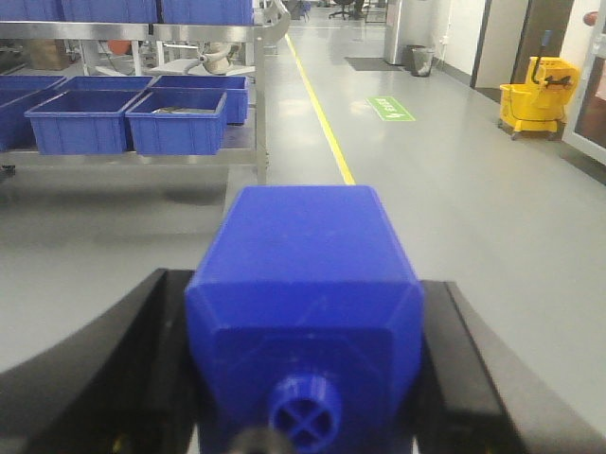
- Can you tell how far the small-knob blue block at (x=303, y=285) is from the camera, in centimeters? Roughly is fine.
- about 8 cm
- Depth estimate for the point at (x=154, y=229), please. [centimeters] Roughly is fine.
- about 213 cm
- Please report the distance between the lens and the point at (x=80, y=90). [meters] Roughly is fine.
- about 2.22 m
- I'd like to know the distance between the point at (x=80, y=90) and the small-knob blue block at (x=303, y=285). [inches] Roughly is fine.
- about 95 in
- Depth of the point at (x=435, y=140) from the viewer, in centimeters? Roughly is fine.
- about 327 cm
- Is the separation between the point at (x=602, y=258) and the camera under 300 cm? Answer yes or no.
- yes
